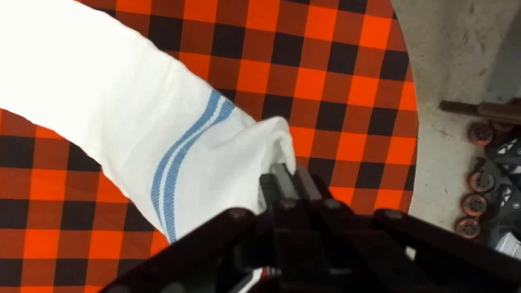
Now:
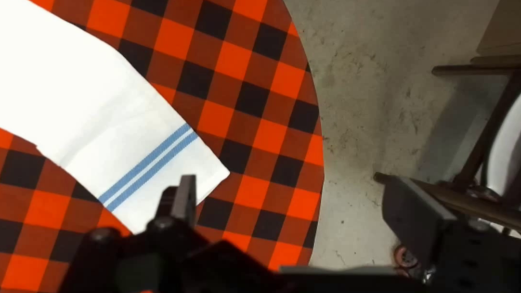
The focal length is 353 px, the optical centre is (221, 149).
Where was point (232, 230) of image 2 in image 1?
[337, 185]
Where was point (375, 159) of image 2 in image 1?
[440, 87]
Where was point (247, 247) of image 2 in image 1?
[351, 198]
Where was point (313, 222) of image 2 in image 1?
[412, 166]
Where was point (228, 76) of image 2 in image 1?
[318, 39]
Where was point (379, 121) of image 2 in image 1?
[441, 46]
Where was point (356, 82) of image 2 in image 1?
[412, 9]
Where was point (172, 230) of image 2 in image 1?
on the gripper
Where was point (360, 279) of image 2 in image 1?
on the gripper
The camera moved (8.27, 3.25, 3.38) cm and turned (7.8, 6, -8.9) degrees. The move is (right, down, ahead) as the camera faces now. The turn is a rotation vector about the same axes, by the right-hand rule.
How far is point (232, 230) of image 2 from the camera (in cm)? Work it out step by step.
Same point in image 1: (337, 185)
Lens distortion: small
Without the rotation = (337, 185) rotated by (-7.8, -6, 8.9) degrees = (289, 248)
Parallax in x = 289 - 232 = 57 px
Pixels from centre = 289 - 221 = 68 px
Depth = (focal length * move right - pixels from centre * move ahead) / parallax = (353 * 8.27 - 68 * 3.38) / 57 = (2919.31 - 229.84) / 57 = 2689.47 / 57 = 47.2 cm
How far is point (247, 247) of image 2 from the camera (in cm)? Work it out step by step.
Same point in image 1: (351, 198)
Lens distortion: small
Without the rotation = (351, 198) rotated by (-7.8, -6, 8.9) degrees = (301, 263)
Parallax in x = 301 - 247 = 54 px
Pixels from centre = 301 - 221 = 80 px
Depth = (focal length * move right - pixels from centre * move ahead) / parallax = (353 * 8.27 - 80 * 3.38) / 54 = (2919.31 - 270.4) / 54 = 2648.91 / 54 = 49.1 cm
